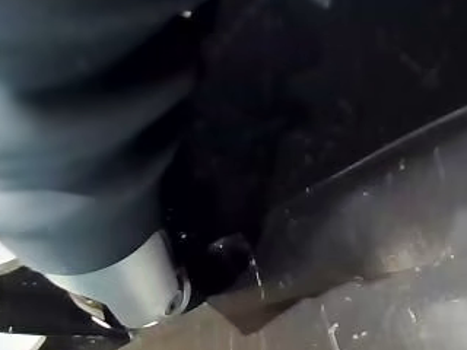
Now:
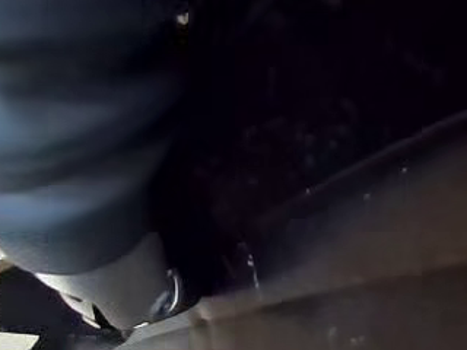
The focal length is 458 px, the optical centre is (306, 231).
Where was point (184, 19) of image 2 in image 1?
on the gripper
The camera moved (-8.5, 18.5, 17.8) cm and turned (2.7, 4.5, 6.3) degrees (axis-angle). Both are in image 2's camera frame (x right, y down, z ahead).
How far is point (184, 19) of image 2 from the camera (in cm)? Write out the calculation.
In image 1: it moves with the camera, so can't triangulate
Estimated depth ≈ 7.3 cm
